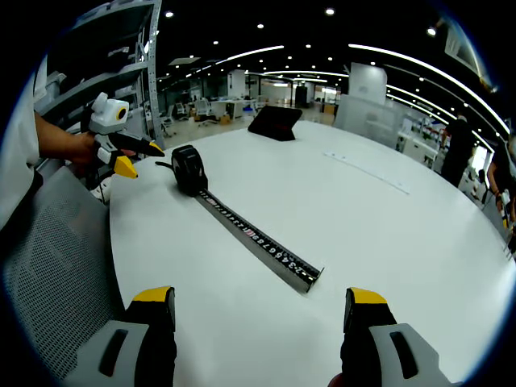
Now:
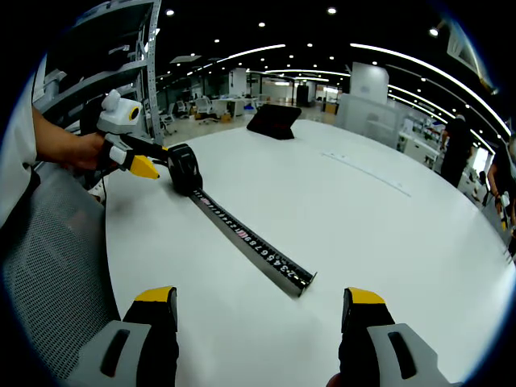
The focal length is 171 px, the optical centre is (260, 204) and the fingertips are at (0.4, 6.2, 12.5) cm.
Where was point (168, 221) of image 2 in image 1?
[172, 221]
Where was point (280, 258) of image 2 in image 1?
[288, 255]
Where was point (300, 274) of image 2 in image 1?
[307, 270]
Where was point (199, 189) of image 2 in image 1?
[204, 190]
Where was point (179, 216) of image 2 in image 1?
[183, 216]
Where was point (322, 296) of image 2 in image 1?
[328, 291]
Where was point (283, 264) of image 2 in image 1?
[291, 261]
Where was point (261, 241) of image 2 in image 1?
[269, 239]
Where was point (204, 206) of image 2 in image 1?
[210, 206]
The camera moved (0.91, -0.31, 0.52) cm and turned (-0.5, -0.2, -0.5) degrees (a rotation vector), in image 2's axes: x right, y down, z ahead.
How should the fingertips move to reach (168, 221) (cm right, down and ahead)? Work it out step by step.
Same point in image 1: (172, 221)
Lens distortion: too large to triangulate
Depth: about 23.8 cm
Right of the camera: about -14.1 cm
Down from the camera: about 2.6 cm
Offset = (right, down, depth) - fingertips = (-14.1, 2.6, 23.8) - (0.4, 6.2, 12.5) = (-14.5, -3.6, 11.3) cm
Would closing now pinch that exact spot? no
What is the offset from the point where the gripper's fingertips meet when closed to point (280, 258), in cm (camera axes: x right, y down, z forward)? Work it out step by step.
Same point in image 1: (288, 255)
Lens distortion: small
Without the rotation = (288, 255) rotated by (0.5, 0.2, 0.5) degrees = (288, 254)
Parallax in x = 288 - 280 = 8 px, too small to triangulate
Depth: about 17.9 cm
Right of the camera: about 2.3 cm
Down from the camera: about 5.8 cm
Offset = (right, down, depth) - fingertips = (2.3, 5.8, 17.9) - (0.4, 6.2, 12.5) = (1.9, -0.4, 5.4) cm
Would closing now pinch that exact spot? no
